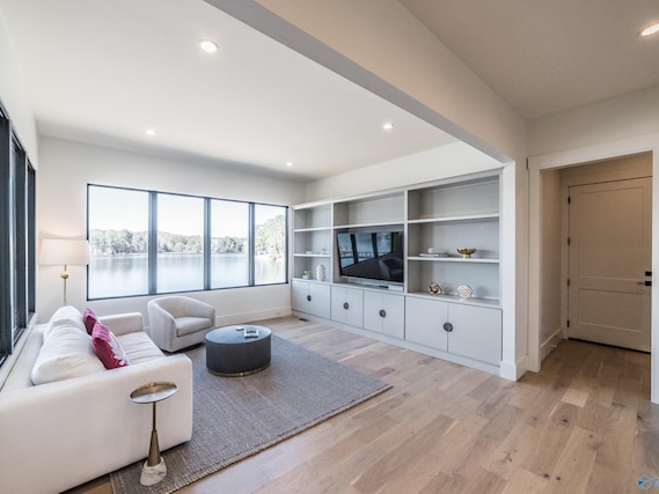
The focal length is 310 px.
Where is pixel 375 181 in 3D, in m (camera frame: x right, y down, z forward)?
(0.74, -1.07, 5.00)

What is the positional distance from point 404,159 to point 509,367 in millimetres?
2981

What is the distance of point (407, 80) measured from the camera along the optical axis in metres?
1.76

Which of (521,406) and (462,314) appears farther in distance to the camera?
(462,314)

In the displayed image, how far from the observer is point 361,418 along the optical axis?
2.46 metres

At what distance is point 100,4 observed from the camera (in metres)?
1.66

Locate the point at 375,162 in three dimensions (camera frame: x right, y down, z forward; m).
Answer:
(0.72, -1.34, 4.90)

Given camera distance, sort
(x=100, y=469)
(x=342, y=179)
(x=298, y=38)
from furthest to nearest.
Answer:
(x=342, y=179), (x=100, y=469), (x=298, y=38)

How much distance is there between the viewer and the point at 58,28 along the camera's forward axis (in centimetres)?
185

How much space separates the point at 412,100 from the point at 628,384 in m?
3.50

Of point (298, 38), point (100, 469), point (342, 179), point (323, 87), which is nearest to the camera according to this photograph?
point (298, 38)

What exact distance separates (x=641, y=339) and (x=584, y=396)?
1941 millimetres

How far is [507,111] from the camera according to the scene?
301 cm

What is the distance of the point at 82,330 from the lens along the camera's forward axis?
8.26 ft

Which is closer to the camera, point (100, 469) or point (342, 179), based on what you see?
point (100, 469)

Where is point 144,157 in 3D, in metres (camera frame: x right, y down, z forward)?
(-2.69, -1.29, 4.37)

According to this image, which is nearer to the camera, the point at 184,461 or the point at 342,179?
the point at 184,461

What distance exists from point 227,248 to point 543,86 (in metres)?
4.71

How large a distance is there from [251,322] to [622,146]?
17.3 feet

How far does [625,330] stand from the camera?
13.4 feet

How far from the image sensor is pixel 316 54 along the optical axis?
140cm

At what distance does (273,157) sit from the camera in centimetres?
454

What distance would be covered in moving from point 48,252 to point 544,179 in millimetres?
5783
